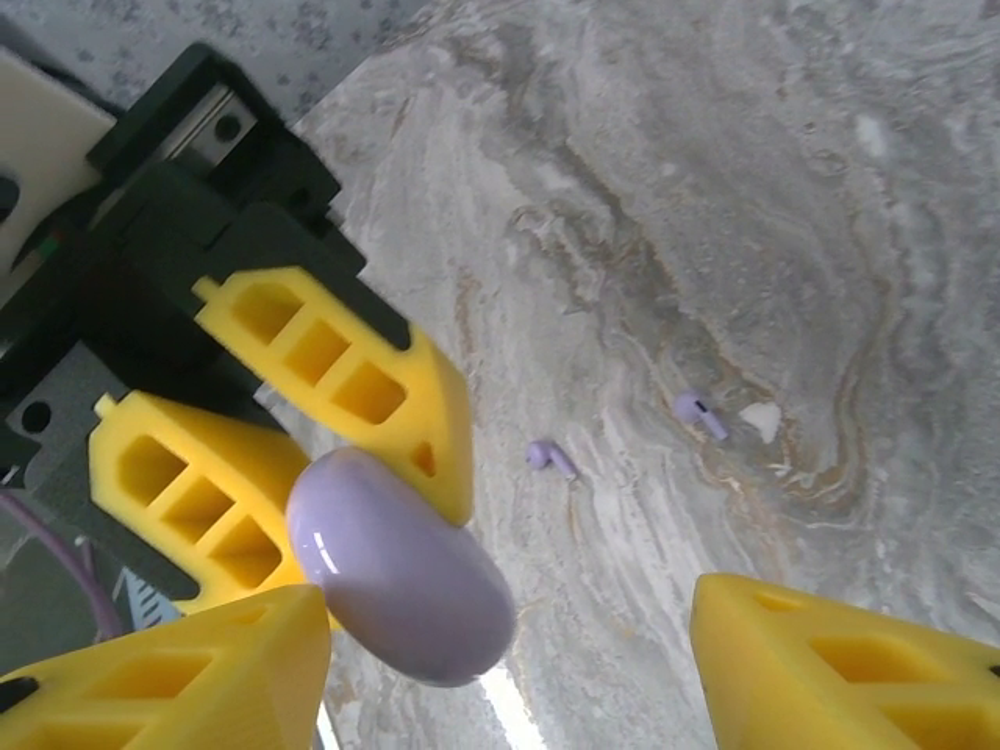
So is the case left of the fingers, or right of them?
Left!

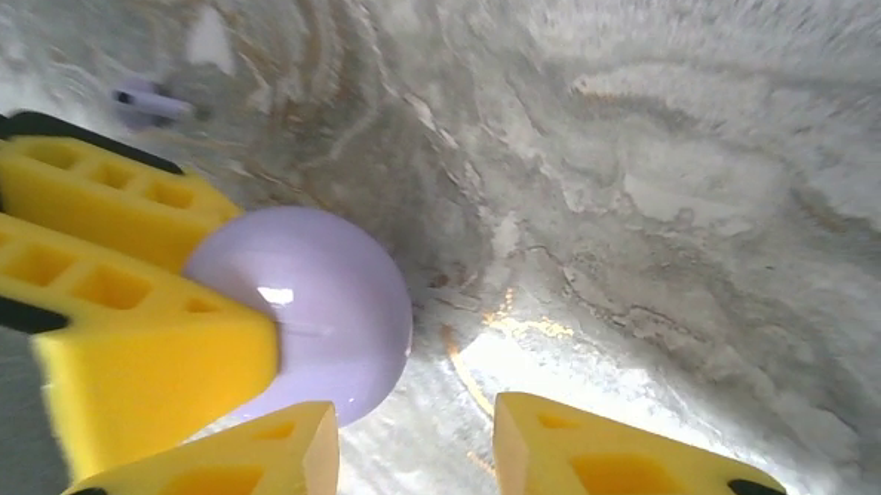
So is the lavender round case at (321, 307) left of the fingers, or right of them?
Left!

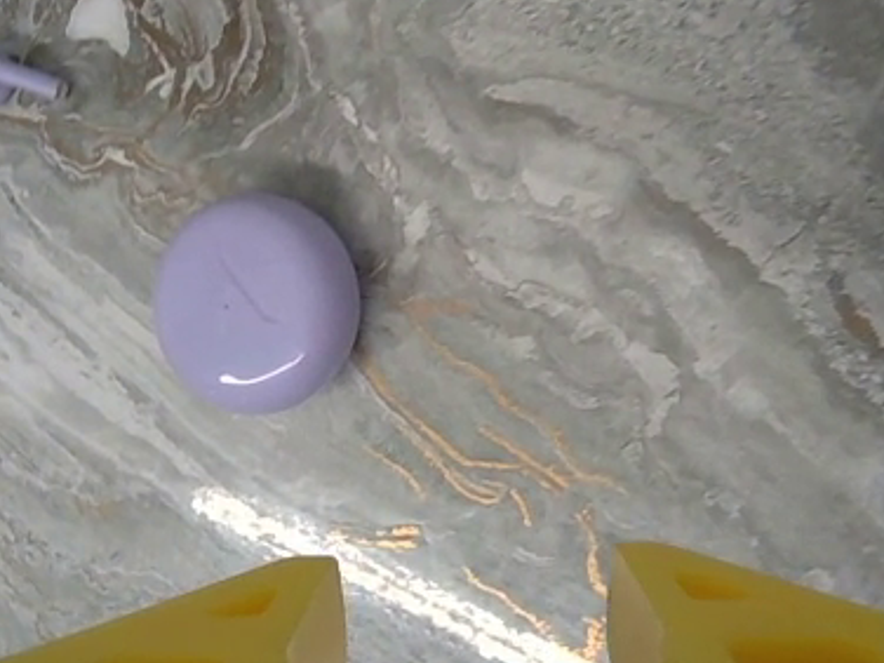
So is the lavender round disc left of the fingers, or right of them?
Left!

